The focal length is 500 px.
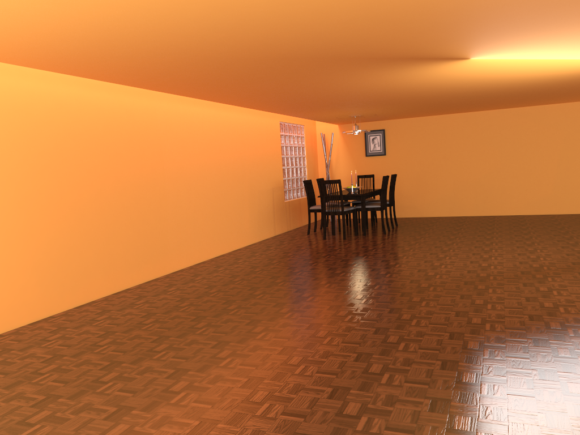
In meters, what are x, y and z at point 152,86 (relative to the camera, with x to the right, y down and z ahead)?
(-1.11, -1.06, 4.06)

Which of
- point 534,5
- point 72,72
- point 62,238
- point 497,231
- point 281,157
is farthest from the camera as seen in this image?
point 281,157

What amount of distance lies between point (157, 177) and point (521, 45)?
3.36 meters

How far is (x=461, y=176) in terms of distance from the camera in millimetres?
8396

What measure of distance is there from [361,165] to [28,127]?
6.28 metres

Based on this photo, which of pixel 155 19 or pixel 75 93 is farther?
pixel 75 93

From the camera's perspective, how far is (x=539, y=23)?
2.86m

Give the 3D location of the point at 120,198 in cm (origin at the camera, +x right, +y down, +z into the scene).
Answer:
(-151, -17, 448)

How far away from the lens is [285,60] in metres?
3.40

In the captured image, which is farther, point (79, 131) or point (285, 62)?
point (79, 131)

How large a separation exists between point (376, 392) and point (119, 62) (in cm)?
246

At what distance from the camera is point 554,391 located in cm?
207

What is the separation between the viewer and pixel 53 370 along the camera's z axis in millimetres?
2665

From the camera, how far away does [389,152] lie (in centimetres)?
881

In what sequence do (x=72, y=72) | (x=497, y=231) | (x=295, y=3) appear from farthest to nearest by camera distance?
(x=497, y=231) > (x=72, y=72) > (x=295, y=3)

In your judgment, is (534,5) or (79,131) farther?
(79,131)

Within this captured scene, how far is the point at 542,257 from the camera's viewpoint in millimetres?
4708

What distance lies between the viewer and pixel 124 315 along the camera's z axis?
364 cm

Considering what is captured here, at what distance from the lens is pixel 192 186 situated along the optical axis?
5528mm

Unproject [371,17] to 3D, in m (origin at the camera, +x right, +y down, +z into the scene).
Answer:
(0.41, -1.01, 2.54)

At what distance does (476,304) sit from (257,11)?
232 cm

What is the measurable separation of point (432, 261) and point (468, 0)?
294cm

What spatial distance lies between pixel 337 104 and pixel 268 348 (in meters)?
3.94
